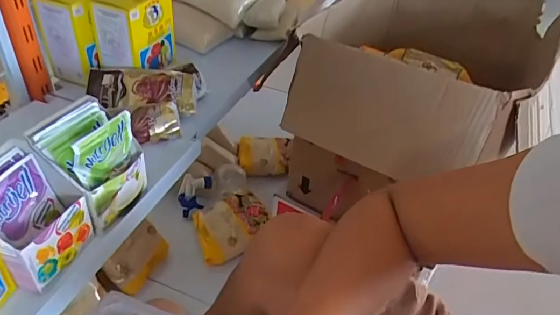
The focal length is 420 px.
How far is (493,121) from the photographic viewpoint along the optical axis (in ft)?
1.790

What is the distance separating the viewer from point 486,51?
2.808 feet

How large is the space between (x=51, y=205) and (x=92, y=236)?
5.3cm

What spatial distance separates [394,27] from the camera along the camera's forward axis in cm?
97.3

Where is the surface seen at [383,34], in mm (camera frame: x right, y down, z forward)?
(238, -283, 976)

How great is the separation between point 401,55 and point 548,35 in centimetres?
27.2

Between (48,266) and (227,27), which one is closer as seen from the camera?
(48,266)

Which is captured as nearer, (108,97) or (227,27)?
(108,97)

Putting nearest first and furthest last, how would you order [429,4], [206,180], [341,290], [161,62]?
[341,290] < [161,62] < [429,4] < [206,180]

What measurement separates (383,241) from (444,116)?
26.0 cm

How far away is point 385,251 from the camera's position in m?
0.363

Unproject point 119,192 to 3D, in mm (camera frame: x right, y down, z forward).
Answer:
(-177, 38, 456)

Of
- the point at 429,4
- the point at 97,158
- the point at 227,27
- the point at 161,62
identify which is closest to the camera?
the point at 97,158

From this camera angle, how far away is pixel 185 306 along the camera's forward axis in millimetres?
869

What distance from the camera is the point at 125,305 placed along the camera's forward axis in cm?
44.1

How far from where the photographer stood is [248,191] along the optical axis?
1117 millimetres

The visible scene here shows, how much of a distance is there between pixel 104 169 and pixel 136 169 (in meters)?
0.036

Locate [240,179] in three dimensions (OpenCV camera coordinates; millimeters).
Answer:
(-103, 57, 1090)

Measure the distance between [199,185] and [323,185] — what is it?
39.1 centimetres

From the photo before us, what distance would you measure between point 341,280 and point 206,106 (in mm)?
453

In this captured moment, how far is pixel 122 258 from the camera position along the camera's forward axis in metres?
0.851

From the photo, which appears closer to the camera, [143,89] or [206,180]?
[143,89]

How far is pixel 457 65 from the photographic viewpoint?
888 millimetres
